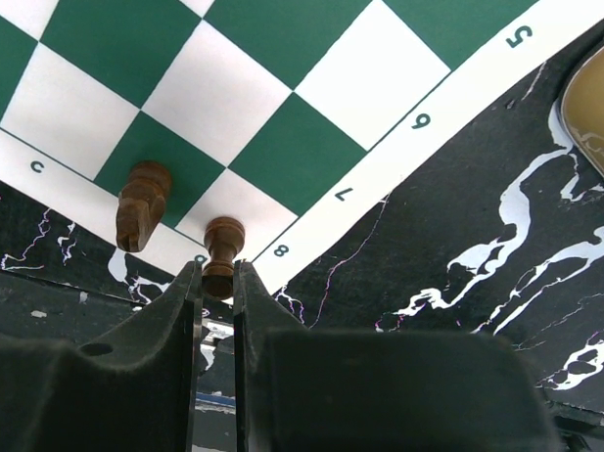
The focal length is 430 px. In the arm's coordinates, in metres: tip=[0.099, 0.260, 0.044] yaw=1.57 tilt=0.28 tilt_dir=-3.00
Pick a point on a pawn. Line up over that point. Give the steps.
Pawn: at (223, 229)
Going straight down, the gripper lands at: (221, 241)
Error right in the picture ~ 0.001 m
Error up in the picture ~ 0.002 m
Picture right, in the arm's axes = (cos(yaw), sin(yaw)) = (cos(1.57), sin(1.57)) = (0.001, 1.000)
Picture up, in the arm's axes = (-sin(yaw), cos(yaw)) = (-1.000, 0.001)
Move = error right * picture right + error up * picture up = 0.001 * (0.001, 1.000) + 0.002 * (-1.000, 0.001) = (-0.002, 0.001) m
New position = tip + move = (0.099, 0.260) + (-0.002, 0.001) = (0.097, 0.261) m
Length of the move = sqrt((-0.002)**2 + 0.001**2) = 0.002 m
Lined up to begin with (within 0.02 m)? 0.002 < 0.02, so yes
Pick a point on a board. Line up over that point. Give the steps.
Board: at (293, 89)
Going straight down, the gripper lands at: (221, 241)
Error right in the picture ~ 0.025 m
Error up in the picture ~ 0.056 m
Picture right, in the arm's axes = (cos(yaw), sin(yaw)) = (cos(1.57), sin(1.57)) = (0.001, 1.000)
Picture up, in the arm's axes = (-sin(yaw), cos(yaw)) = (-1.000, 0.001)
Move = error right * picture right + error up * picture up = 0.025 * (0.001, 1.000) + 0.056 * (-1.000, 0.001) = (-0.056, 0.025) m
New position = tip + move = (0.099, 0.260) + (-0.056, 0.025) = (0.043, 0.285) m
Length of the move = sqrt((-0.056)**2 + 0.025**2) = 0.061 m
Lined up to begin with (within 0.02 m)? 0.061 >= 0.02, so no
